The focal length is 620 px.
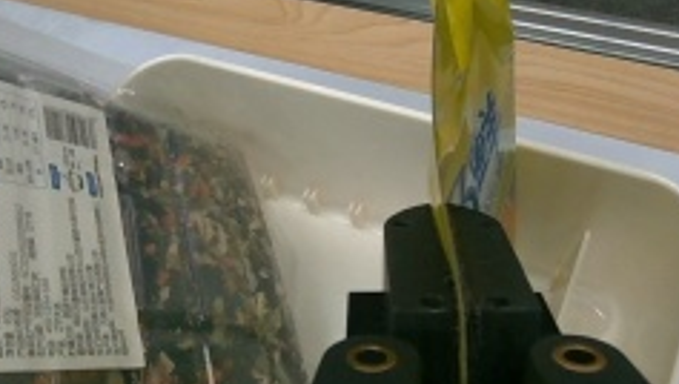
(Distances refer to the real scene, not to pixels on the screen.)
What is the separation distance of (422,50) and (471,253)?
1.056 feet

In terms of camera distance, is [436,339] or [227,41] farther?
[227,41]

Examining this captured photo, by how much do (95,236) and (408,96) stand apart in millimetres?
206

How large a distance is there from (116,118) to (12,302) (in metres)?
0.087

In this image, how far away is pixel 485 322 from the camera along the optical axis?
0.254 feet

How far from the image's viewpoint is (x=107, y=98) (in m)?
0.239

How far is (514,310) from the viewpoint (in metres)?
0.077

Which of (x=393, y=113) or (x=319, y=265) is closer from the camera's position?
(x=393, y=113)

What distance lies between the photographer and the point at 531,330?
7.8 centimetres

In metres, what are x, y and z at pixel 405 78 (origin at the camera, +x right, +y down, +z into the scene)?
(0.042, -0.070, 0.387)

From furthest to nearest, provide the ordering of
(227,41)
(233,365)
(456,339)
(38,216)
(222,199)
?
(227,41) > (222,199) > (233,365) > (38,216) > (456,339)

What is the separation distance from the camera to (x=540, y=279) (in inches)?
10.68

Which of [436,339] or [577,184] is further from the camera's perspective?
[577,184]

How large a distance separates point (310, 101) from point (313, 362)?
117mm

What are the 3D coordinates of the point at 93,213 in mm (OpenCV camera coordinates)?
(-77, 7, 201)

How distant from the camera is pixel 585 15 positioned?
3.750 ft

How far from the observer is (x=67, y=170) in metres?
0.202

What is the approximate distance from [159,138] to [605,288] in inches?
7.52

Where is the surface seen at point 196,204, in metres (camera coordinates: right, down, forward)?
(-0.054, 0.005, 0.242)

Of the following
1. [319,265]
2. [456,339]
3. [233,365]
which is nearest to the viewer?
[456,339]

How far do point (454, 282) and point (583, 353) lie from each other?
0.070 feet

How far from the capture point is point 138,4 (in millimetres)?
470

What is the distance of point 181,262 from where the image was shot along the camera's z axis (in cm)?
22.0
